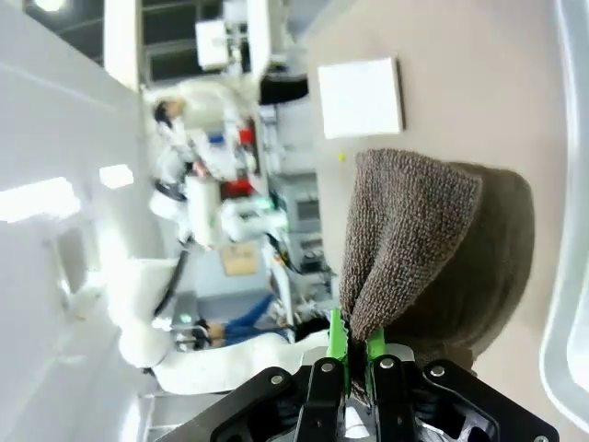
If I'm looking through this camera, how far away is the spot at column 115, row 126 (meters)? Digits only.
4.051
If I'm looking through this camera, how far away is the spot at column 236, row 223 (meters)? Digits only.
2.132
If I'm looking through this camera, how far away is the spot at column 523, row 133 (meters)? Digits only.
0.235
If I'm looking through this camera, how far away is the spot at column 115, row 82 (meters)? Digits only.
4.105
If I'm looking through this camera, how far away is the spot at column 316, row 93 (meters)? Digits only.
0.802
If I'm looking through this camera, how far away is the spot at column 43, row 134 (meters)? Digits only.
2.186
